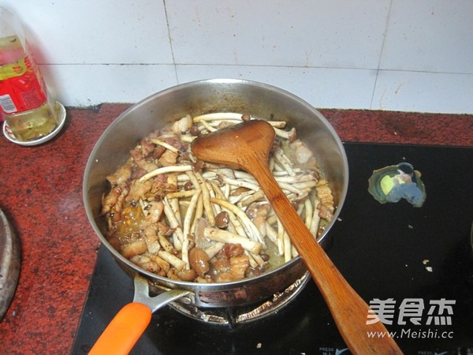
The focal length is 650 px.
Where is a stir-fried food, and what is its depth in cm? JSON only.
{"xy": [209, 206], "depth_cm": 73.7}
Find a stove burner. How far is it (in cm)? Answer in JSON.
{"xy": [244, 310], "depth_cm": 69.0}
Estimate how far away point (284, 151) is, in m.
0.811
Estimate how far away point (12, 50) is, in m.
0.767
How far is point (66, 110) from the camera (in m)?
0.902
